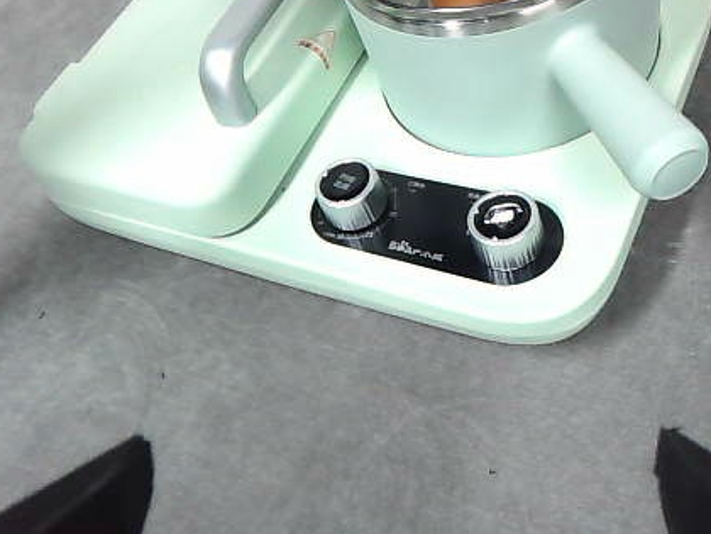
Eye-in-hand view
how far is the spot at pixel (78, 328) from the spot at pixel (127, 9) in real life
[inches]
8.4 inches.
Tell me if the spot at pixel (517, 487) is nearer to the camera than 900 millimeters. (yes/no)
Yes.
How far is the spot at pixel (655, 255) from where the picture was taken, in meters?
0.393 meters.
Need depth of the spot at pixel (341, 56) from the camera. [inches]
17.6 inches.
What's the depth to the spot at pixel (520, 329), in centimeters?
34.2 centimeters.
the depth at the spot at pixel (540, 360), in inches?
15.0 inches.
